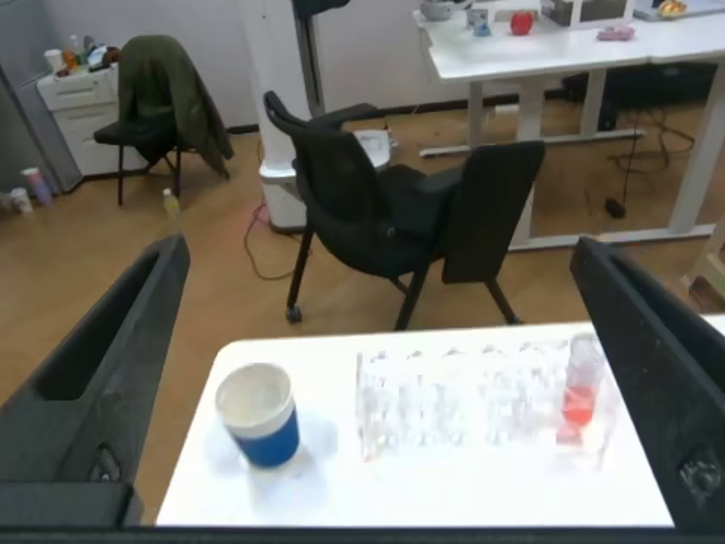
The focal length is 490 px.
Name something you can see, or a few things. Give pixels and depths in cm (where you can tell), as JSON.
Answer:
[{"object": "clear rack", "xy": [481, 401]}, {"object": "blue-and-white paper cup", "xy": [257, 414], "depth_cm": 45.5}]

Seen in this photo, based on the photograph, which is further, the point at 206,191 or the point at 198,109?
the point at 206,191

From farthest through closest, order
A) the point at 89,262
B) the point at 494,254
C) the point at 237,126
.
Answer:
1. the point at 237,126
2. the point at 89,262
3. the point at 494,254

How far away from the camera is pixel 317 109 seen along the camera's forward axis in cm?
196.6

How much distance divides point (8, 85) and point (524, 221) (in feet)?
8.726

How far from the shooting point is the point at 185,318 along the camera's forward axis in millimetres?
1819

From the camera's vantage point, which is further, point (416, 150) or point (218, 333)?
point (416, 150)

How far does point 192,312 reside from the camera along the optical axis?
1.840 metres

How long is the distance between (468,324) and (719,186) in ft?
4.559

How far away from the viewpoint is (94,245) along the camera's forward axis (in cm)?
232.2

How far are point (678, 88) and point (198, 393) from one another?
305.3 centimetres

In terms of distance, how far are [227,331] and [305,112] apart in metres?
0.907

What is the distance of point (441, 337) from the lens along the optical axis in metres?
0.609

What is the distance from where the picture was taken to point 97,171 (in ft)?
9.657

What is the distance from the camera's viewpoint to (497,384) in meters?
0.486

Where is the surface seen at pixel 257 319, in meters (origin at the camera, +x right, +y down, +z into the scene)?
(-0.384, 0.174, 1.770)

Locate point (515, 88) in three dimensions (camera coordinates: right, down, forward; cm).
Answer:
(98.5, -118.4, 317.5)

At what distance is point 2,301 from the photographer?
2.030 meters
